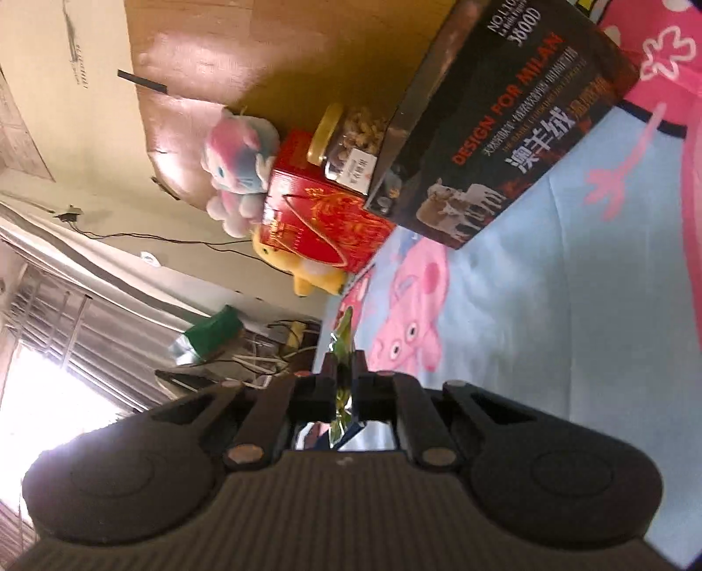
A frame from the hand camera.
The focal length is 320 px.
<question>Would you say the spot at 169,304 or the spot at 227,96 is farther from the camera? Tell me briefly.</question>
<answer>The spot at 169,304, by depth.</answer>
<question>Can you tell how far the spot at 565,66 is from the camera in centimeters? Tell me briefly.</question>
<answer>Estimated at 10.0 cm.</answer>
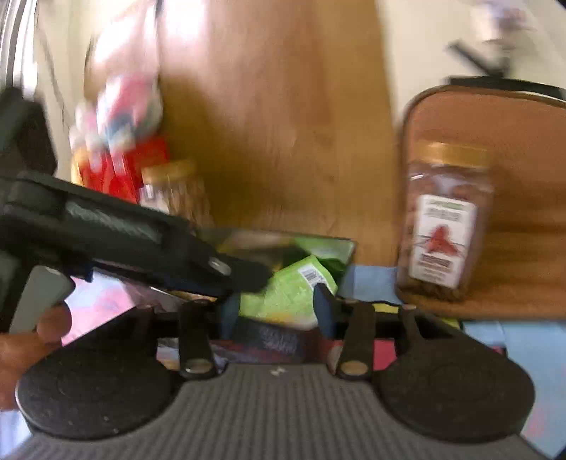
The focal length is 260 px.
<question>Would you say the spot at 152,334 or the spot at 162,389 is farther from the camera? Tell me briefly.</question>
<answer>The spot at 152,334, by depth.</answer>
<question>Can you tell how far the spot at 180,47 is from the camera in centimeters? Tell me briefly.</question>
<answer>Estimated at 36.5 cm.</answer>
